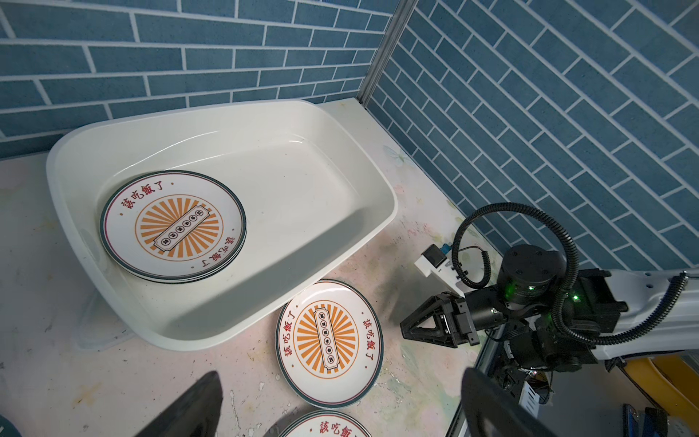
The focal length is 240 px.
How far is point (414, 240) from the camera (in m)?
0.60
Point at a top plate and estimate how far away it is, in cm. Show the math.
Location: (173, 217)
Opposite edges: (173, 170), (173, 282)
Apparent size = 282 - 170 = 112 px
Actual size ≈ 17.1 cm
Depth = focal length · actual size / apparent size = 240 · 17.1 / 112 = 36.6 cm
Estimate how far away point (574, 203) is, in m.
0.61
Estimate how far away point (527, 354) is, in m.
0.49
